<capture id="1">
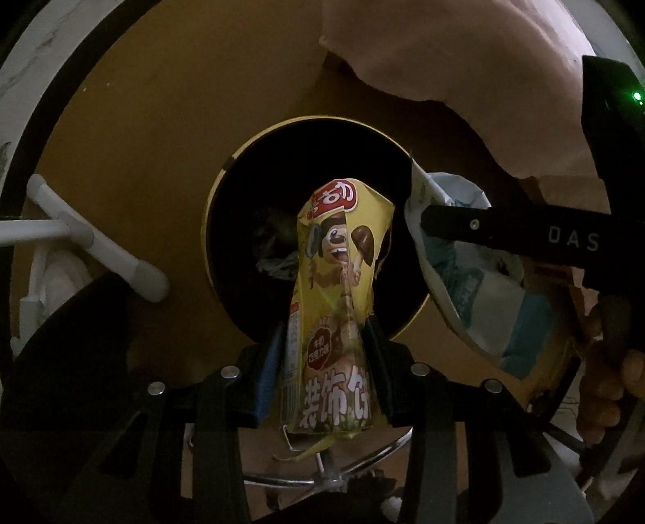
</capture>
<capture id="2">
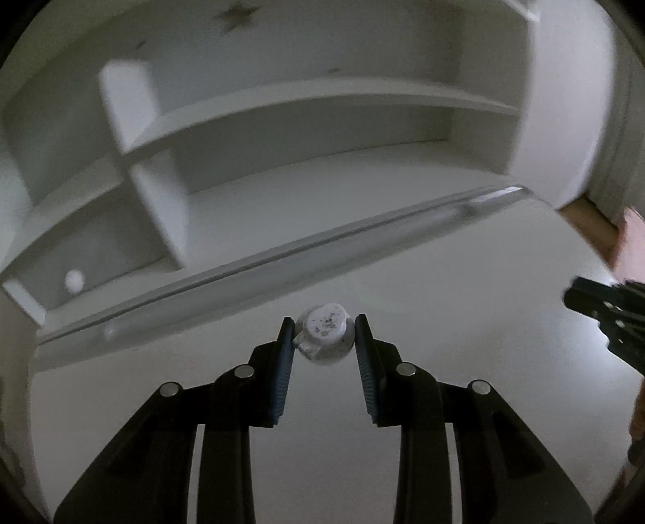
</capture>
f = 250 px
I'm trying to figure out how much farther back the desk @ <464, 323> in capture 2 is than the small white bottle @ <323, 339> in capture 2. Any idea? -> 64 mm.
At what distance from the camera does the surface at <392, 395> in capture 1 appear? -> Maybe 64 mm.
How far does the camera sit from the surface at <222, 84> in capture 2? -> Around 226 mm.
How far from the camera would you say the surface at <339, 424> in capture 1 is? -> The camera is 68 mm from the surface at <339, 424> in capture 1.
